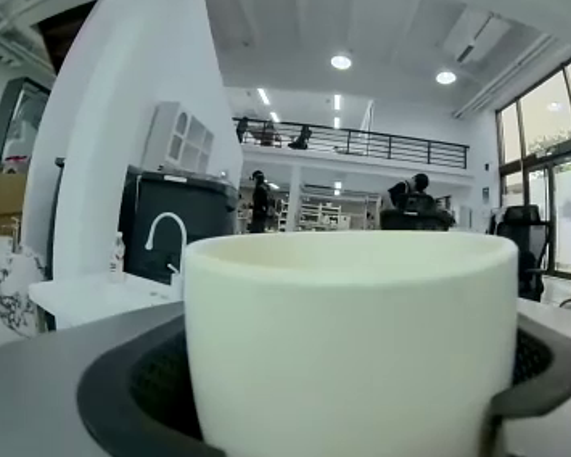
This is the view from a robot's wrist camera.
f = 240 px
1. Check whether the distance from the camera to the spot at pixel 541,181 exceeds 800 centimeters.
no
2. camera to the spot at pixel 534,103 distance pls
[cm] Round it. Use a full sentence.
In camera coordinates, the spot at pixel 534,103 has a depth of 305 centimeters.
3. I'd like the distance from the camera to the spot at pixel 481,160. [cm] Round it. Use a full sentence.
From where the picture was taken, the spot at pixel 481,160 is about 493 centimeters away.
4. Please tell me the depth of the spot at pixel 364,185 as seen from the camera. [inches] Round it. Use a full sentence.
The range from the camera to the spot at pixel 364,185 is 272 inches.
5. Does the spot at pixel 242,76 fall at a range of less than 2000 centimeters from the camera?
yes
